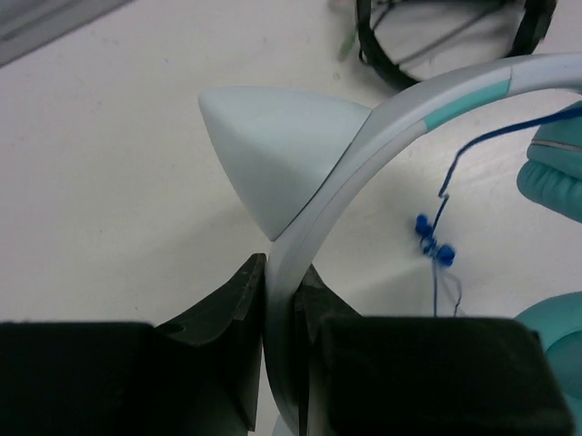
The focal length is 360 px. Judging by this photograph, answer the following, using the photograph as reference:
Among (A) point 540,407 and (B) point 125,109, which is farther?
(B) point 125,109

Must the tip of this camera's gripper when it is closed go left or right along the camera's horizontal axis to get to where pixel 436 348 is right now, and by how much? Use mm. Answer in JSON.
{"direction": "right", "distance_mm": 19}

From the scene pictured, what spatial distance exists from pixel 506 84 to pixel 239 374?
3.76 inches

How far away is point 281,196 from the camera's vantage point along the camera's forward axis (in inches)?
3.98

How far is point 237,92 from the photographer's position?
0.106 m

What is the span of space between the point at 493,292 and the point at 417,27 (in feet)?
0.858

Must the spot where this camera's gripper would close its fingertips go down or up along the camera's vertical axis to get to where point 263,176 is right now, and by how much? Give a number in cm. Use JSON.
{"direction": "up", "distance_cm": 3.0}

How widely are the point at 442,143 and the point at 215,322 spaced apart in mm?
316

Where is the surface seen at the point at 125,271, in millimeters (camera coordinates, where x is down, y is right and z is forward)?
(52, -183, 383)

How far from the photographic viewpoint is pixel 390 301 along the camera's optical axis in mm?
348

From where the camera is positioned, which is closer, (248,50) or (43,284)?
(248,50)

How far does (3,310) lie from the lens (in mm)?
406

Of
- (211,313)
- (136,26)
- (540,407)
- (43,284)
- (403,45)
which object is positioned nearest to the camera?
(540,407)

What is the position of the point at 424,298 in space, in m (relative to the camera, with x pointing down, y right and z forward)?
(0.073, 0.127, 0.343)

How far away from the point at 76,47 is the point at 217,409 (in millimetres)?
444

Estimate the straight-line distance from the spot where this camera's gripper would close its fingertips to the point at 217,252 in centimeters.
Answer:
23.1

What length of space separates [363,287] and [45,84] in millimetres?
406

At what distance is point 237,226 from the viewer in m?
0.365

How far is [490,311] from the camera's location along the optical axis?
336 millimetres

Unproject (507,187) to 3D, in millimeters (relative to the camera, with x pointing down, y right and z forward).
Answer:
(-33, 200, 329)

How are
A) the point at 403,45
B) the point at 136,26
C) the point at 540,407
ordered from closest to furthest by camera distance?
the point at 540,407 → the point at 403,45 → the point at 136,26

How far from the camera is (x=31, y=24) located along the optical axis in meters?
0.405

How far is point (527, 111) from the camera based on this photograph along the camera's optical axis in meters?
0.324

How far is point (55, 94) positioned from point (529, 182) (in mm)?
450

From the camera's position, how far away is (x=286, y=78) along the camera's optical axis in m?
0.352

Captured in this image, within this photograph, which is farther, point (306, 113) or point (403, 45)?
point (403, 45)

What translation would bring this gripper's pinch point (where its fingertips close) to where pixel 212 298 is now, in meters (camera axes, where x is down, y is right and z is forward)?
(0.004, -0.016, -0.052)
